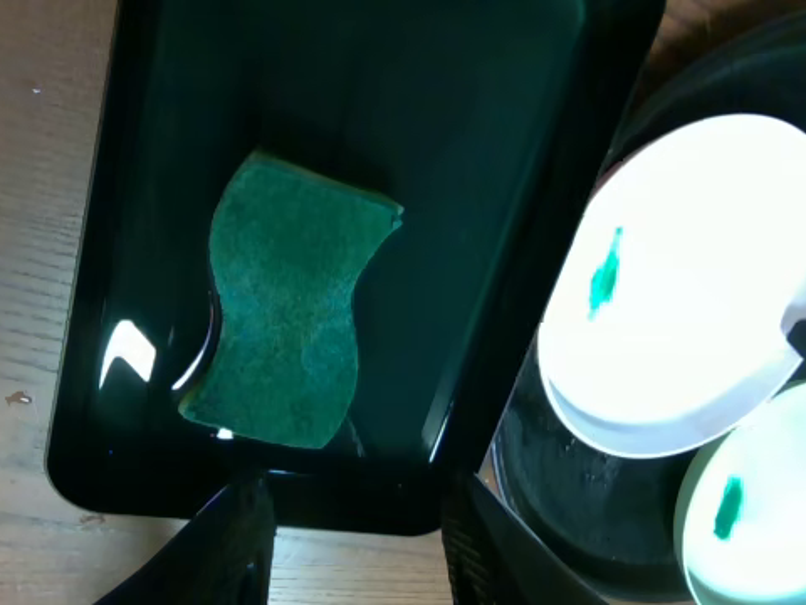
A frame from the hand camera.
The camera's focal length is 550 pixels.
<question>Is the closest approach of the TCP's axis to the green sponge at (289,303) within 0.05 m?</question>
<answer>yes</answer>
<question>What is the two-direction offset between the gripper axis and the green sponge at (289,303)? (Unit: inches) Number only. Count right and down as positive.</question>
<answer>[-1.1, 1.0]</answer>
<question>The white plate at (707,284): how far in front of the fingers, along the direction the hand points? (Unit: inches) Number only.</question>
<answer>7.9</answer>
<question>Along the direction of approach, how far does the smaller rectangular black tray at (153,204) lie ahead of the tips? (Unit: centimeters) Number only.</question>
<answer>14.9</answer>
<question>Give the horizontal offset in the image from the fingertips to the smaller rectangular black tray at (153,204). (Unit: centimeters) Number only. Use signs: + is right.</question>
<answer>-8.4</answer>
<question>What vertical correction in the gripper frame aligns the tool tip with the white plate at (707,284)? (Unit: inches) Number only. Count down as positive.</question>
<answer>1.9</answer>
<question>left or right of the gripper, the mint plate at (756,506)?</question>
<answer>right</answer>
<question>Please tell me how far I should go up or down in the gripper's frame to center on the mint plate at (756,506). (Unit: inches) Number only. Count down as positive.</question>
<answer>8.2</answer>
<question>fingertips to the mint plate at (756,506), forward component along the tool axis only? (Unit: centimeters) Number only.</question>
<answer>19.3</answer>
